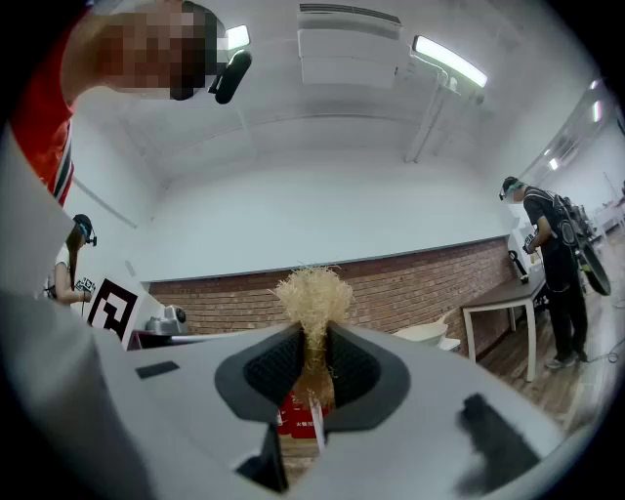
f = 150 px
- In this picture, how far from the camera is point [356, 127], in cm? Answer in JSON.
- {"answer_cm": 164.9}
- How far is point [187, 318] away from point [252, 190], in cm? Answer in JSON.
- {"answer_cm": 159.7}
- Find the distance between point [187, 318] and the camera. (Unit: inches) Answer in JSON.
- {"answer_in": 46.1}
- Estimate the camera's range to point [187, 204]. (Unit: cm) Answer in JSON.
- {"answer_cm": 156.8}
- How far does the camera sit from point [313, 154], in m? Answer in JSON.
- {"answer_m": 1.836}
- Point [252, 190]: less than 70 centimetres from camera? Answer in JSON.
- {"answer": false}
